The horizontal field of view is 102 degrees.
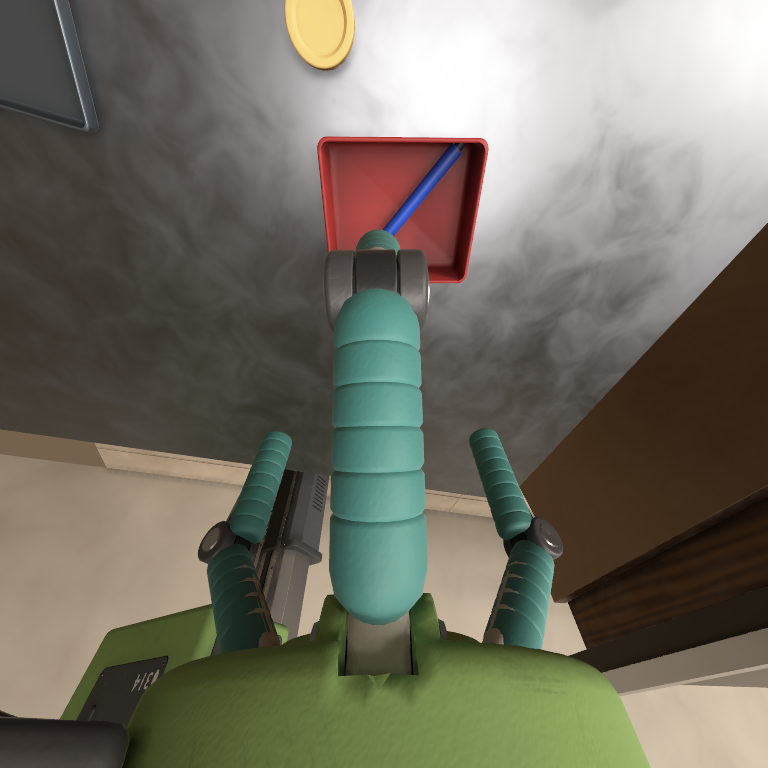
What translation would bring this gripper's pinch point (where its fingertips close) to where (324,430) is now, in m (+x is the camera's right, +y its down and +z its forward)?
(-0.093, 0.071, 0.357)

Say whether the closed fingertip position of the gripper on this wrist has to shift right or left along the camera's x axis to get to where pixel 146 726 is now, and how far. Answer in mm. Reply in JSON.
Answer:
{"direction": "left", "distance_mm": 27}

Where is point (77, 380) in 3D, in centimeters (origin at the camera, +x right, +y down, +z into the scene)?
(-42.1, -0.5, 42.1)

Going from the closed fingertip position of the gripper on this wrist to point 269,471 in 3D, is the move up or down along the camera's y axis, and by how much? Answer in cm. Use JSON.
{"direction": "down", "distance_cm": 3.3}

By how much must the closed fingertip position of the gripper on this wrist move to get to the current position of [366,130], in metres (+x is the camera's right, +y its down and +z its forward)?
(-0.013, -0.217, 0.126)

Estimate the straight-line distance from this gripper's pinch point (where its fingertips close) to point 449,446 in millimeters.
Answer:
415

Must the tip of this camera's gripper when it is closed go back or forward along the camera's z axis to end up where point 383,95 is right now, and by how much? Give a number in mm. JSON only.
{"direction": "forward", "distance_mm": 113}

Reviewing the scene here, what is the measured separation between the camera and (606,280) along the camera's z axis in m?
0.342

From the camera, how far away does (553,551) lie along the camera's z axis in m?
0.105

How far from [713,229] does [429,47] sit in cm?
32.5

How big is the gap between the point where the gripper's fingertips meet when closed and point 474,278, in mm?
260

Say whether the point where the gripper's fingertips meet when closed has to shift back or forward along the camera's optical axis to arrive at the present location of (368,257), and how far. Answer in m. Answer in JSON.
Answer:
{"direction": "back", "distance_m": 0.086}

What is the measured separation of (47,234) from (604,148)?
0.533 m

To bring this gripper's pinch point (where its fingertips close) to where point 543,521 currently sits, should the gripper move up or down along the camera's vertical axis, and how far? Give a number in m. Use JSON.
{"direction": "down", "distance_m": 0.048}

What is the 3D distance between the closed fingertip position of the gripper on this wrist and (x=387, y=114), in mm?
255

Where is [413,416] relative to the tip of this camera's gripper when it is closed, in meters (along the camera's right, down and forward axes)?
(0.006, 0.001, -0.090)

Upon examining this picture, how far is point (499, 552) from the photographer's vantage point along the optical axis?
7.095ft

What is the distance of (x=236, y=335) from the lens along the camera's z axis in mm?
380

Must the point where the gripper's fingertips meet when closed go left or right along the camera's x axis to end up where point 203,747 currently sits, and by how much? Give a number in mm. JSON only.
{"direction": "left", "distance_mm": 17}

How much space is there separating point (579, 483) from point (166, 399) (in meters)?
1.076
